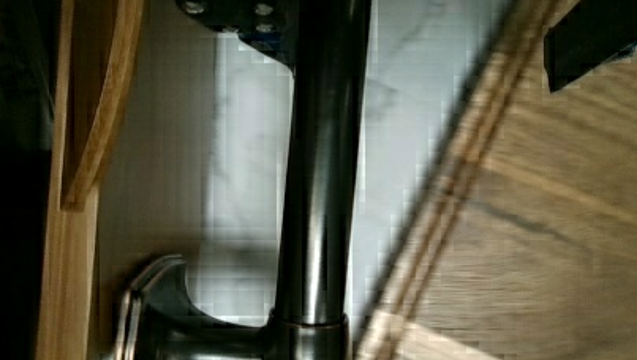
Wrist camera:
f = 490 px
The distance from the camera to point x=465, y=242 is 20.9 centimeters.
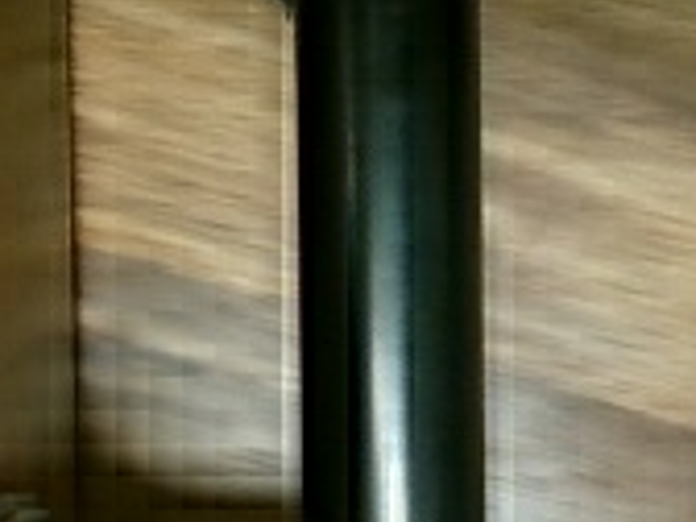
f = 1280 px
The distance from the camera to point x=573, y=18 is 21.0 centimeters.
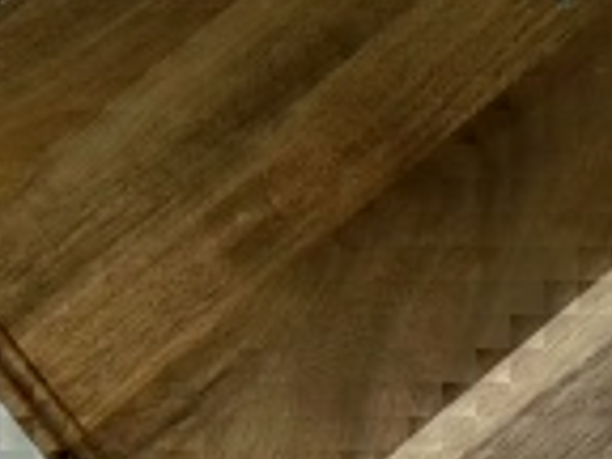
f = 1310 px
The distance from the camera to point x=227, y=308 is 46.3 centimeters.
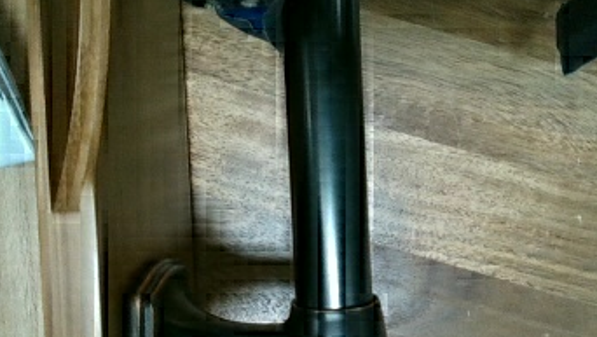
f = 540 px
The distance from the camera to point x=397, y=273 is 21.1 centimeters.
